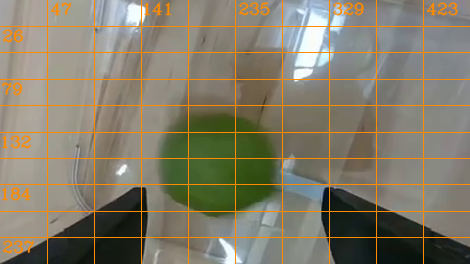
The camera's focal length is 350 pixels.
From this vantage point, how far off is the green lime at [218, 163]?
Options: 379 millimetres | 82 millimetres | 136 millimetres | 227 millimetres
136 millimetres
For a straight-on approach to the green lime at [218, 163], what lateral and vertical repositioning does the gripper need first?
5 millimetres left; 1 millimetre up.
